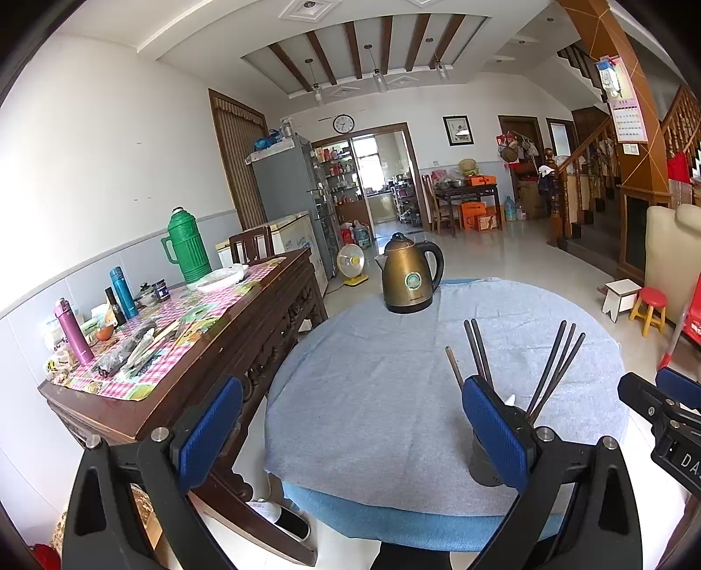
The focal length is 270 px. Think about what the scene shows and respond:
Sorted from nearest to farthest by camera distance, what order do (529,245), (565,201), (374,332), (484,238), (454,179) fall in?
(374,332), (565,201), (529,245), (484,238), (454,179)

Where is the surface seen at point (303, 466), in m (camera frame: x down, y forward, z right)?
(0.282, 0.392, -0.078)

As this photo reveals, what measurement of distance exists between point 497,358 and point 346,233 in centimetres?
407.4

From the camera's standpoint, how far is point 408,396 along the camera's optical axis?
1.623ft

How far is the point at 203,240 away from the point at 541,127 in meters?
5.942

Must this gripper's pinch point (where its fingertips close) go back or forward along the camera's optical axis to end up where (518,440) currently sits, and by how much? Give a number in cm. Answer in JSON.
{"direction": "back", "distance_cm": 6.4}

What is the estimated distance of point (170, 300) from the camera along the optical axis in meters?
0.896

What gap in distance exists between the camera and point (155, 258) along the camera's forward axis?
4.387ft

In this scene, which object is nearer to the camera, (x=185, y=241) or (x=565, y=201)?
(x=185, y=241)

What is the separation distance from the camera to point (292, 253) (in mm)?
1078

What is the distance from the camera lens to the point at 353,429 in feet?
1.475

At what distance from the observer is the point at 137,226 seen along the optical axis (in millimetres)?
1183

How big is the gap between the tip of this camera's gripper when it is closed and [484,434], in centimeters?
7.1

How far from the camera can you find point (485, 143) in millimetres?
3820

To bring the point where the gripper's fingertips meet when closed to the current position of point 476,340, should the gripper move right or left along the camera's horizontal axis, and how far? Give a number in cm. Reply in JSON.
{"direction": "right", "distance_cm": 16.3}

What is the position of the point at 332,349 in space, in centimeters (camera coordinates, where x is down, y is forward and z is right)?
(13.1, 71.6, -4.6)

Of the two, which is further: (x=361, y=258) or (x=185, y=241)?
(x=361, y=258)

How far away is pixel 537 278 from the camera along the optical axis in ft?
6.511

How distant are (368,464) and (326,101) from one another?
16.264ft

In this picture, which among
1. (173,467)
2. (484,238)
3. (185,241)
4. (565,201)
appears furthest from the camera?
(484,238)

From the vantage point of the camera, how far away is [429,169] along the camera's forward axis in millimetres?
4203

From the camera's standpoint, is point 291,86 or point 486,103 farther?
point 486,103

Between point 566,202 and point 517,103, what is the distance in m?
2.906

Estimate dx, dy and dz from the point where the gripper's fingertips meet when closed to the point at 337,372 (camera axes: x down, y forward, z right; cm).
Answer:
(13.4, 49.2, -2.9)

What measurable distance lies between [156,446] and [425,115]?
202.52 inches

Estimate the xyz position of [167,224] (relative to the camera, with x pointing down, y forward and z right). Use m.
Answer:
(-0.519, 1.464, -1.236)

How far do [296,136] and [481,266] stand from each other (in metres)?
2.531
